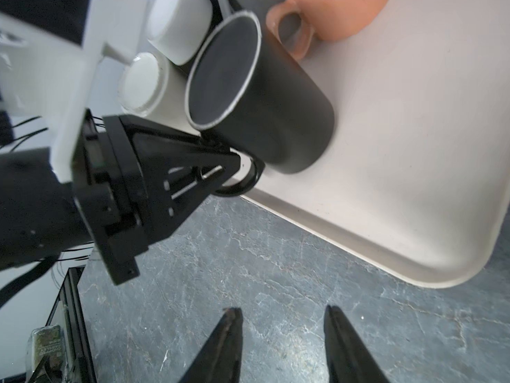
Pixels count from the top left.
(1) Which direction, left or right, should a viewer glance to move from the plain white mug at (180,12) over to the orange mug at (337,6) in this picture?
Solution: Right.
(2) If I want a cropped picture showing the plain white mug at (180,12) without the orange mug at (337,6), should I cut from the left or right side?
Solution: Right.
